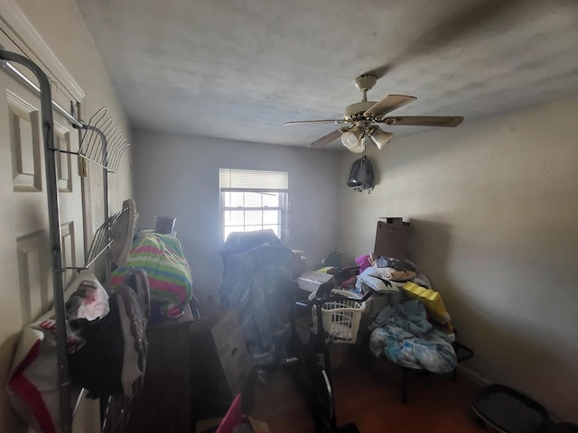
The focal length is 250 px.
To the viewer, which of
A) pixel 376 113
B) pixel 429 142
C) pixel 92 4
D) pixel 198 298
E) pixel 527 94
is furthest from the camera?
pixel 198 298

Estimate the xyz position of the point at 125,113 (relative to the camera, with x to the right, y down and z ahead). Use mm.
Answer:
(-1514, -955, 2316)

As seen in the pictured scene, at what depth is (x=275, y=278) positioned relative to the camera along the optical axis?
2.40 meters

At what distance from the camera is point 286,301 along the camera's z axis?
95.3 inches

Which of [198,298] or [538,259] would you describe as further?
[198,298]

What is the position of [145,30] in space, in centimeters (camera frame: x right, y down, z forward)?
(-67, -87, 118)

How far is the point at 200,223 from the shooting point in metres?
3.38

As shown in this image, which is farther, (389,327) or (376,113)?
(389,327)

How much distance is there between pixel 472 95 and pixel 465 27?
93 centimetres

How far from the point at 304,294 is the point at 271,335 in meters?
0.60

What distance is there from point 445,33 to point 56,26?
1.57 metres

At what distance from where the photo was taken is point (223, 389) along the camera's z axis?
178 centimetres

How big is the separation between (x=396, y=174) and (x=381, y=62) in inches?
80.8

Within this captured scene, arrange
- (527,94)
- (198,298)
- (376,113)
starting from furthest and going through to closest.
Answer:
1. (198,298)
2. (527,94)
3. (376,113)

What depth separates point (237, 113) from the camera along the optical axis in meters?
2.34

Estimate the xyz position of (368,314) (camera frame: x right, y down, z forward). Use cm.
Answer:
(83, 103, 264)

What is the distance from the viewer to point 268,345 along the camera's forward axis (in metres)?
2.35

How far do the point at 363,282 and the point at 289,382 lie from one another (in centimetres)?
123

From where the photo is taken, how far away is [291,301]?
2387mm

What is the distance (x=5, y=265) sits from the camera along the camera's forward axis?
0.56 meters

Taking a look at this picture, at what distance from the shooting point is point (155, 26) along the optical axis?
1149mm

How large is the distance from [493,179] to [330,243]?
8.03 ft

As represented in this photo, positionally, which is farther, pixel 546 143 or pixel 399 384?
pixel 399 384
